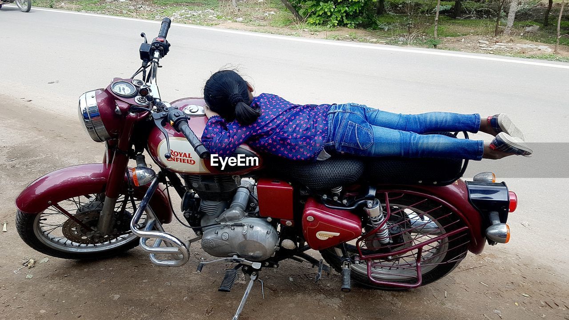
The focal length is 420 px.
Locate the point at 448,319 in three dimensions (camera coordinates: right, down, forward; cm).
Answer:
(97, 95, 249)

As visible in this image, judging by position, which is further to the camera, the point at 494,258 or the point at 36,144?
the point at 36,144

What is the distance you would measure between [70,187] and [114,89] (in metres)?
0.76

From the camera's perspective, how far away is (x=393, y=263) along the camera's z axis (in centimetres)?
270

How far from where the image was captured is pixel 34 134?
15.5ft

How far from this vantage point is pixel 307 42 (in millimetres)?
8812

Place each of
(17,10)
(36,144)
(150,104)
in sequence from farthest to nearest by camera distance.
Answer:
(17,10) > (36,144) > (150,104)

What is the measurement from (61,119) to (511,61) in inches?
285

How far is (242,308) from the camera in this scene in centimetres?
248

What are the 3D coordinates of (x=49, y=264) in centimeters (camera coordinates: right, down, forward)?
(-162, 72, 288)

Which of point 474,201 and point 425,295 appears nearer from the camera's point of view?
point 474,201

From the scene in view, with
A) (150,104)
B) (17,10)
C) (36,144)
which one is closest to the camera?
(150,104)

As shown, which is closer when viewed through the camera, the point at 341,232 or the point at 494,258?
the point at 341,232

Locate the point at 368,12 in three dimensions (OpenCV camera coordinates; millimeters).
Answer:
(2145, -3764, 10664)

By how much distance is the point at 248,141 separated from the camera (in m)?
2.17

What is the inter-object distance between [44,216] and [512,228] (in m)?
3.44

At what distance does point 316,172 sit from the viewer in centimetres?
218

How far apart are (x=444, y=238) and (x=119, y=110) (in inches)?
76.8

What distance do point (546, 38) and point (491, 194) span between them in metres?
9.68

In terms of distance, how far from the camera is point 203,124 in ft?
7.22

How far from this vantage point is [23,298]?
257 cm

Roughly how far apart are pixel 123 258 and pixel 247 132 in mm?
1513

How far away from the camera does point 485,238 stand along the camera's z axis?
236cm
